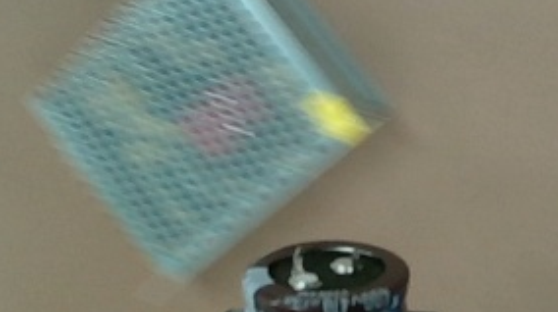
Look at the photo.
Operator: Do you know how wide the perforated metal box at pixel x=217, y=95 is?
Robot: 4.8 in
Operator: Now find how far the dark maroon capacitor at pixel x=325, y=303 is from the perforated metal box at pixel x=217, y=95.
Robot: 7.7 in
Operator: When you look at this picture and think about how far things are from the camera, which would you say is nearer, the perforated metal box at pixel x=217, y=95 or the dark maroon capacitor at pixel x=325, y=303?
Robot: The dark maroon capacitor
